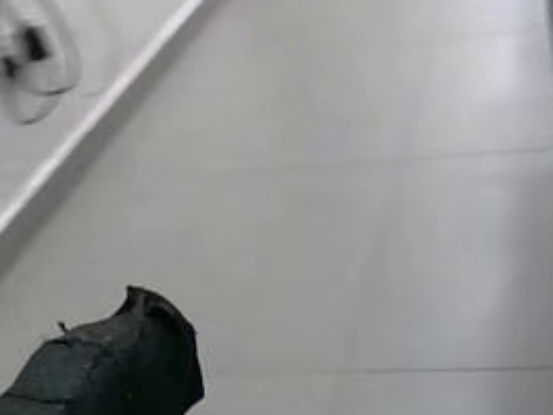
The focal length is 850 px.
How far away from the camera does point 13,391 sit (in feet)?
0.280

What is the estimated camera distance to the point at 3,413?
81 mm

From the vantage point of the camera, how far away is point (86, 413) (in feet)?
0.260

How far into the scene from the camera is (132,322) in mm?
100
